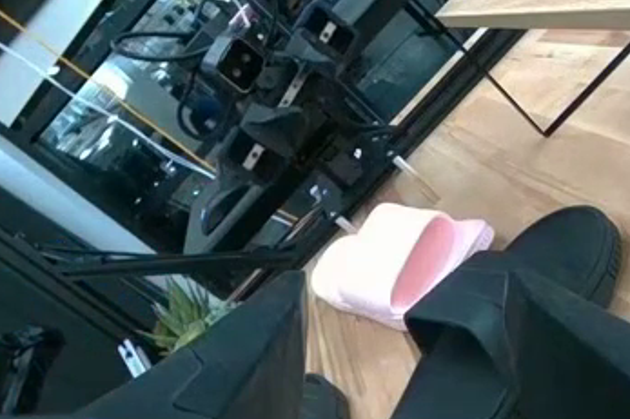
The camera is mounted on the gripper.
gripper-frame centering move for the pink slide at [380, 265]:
0.6 centimetres right; 16.8 centimetres down
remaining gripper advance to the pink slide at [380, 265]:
33.4 centimetres
